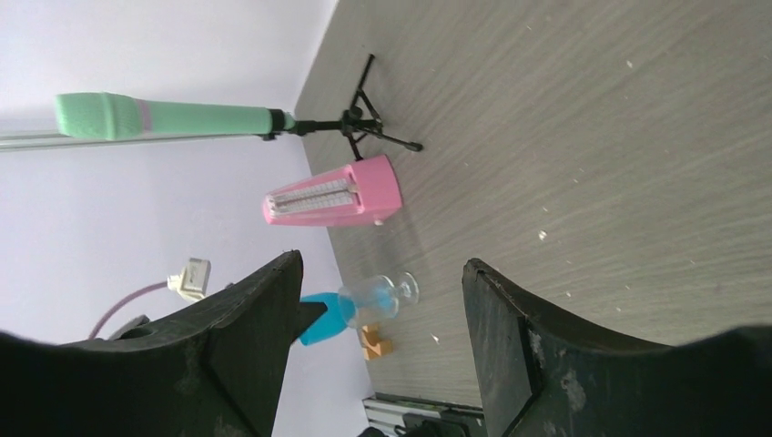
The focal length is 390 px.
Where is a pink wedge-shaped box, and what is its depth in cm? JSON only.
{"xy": [350, 196], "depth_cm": 60.9}
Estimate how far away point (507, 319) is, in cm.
9.5
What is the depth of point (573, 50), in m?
0.339
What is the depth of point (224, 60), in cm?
77.9
